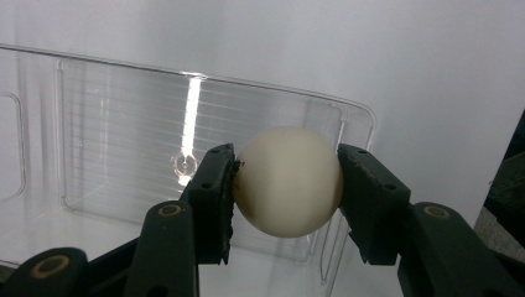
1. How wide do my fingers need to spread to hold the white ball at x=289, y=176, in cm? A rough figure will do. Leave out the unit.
3
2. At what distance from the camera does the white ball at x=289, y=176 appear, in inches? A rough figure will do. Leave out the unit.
3
